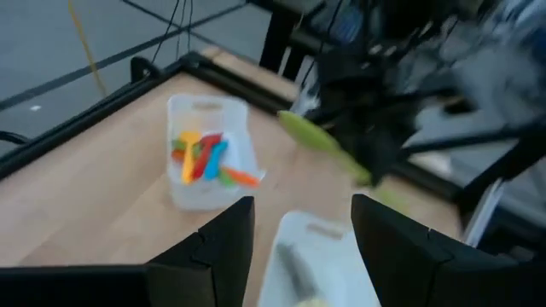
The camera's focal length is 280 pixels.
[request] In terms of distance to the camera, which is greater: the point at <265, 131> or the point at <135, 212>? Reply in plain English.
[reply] Depth comparison of the point at <265, 131> and the point at <135, 212>: the farther is the point at <265, 131>.
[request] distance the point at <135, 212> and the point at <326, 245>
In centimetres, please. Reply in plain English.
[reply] The straight-line distance between the point at <135, 212> and the point at <326, 245> is 28.7 centimetres.
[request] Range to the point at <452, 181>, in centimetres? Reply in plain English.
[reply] The point at <452, 181> is at a depth of 66.2 centimetres.
